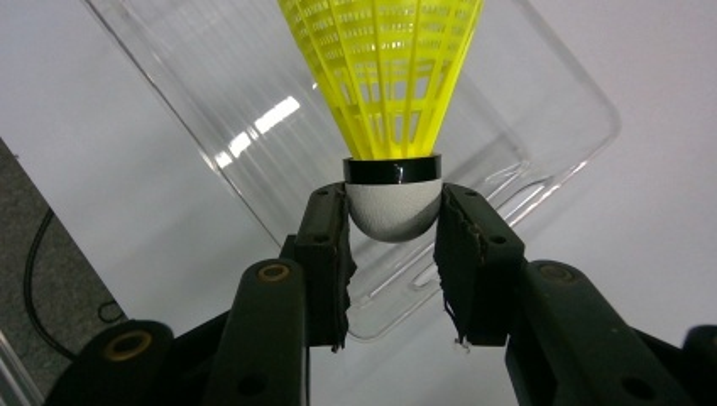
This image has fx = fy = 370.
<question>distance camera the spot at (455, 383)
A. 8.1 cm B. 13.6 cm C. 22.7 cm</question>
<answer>C.</answer>
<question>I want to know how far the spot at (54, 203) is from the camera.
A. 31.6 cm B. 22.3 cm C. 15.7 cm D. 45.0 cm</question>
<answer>B.</answer>
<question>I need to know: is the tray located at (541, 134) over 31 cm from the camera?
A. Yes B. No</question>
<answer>B.</answer>
